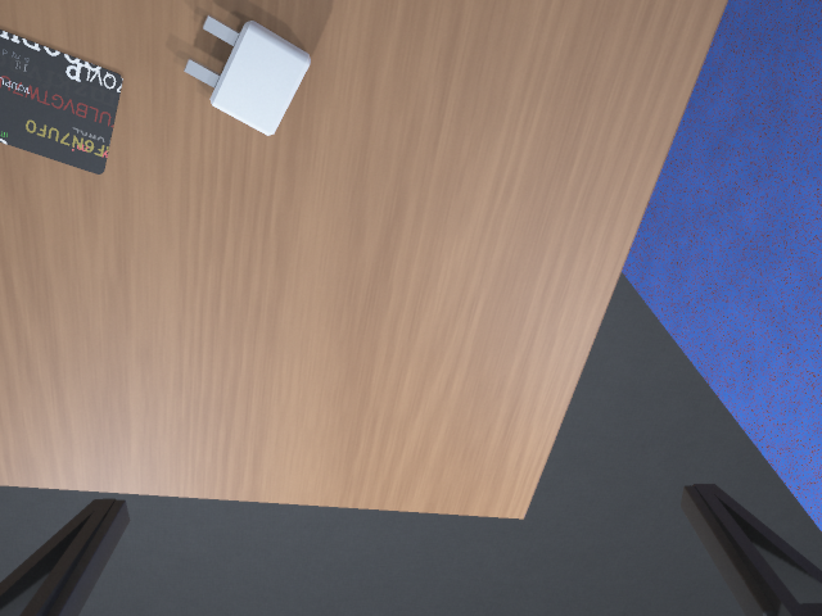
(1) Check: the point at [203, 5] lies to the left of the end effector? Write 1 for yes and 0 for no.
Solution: 1
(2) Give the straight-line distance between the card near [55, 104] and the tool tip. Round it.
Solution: 31 centimetres.
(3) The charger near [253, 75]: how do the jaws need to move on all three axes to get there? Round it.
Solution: 7 centimetres left, 5 centimetres up and 25 centimetres forward.
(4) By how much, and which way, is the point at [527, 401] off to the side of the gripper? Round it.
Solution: 9 centimetres right.
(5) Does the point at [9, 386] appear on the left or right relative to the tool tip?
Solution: Left.
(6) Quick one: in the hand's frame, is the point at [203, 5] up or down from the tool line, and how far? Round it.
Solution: 8 centimetres up.
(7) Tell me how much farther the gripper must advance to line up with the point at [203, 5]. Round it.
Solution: 25 centimetres.
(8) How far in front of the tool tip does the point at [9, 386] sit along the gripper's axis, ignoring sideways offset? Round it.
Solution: 27 centimetres.
